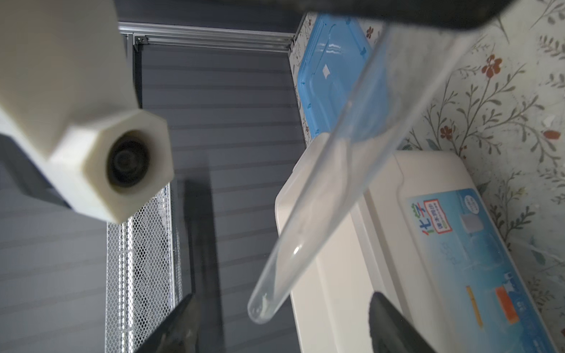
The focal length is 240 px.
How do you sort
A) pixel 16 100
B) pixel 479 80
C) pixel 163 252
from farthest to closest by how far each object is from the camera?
pixel 163 252 → pixel 479 80 → pixel 16 100

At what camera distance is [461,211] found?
23.2cm

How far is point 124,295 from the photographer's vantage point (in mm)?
443

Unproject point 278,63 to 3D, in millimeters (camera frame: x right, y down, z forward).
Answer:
(-12, -344, 776)

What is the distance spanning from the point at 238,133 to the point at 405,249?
0.561 meters

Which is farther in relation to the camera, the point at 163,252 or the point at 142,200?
the point at 163,252

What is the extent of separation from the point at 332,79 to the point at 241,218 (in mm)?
381

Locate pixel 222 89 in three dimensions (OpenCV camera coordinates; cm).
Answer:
(-17.5, -23.6, 69.7)

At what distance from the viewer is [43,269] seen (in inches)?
19.27

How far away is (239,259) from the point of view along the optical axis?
603mm

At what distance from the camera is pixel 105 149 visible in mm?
71

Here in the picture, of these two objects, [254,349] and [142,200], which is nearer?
[142,200]

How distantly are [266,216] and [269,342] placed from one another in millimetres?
273

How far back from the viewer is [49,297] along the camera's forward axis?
0.483 meters

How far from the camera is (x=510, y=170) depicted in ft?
0.765

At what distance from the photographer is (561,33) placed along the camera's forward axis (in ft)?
0.622

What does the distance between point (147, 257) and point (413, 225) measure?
44.5cm

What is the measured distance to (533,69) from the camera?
0.208m

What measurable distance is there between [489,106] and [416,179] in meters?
0.107

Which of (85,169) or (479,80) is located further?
(479,80)

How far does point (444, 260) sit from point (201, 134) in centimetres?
59.4

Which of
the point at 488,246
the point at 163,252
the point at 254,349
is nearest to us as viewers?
the point at 488,246

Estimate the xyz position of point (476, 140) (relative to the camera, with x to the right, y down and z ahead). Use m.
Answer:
(0.208, -0.036, 0.259)
